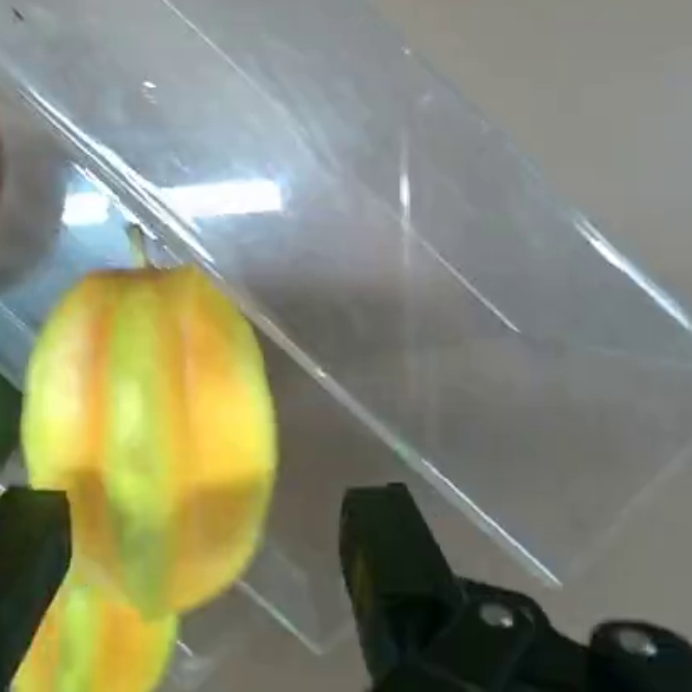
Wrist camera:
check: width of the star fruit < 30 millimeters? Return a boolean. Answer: false
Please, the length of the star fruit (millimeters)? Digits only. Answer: 100
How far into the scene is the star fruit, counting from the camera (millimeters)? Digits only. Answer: 168
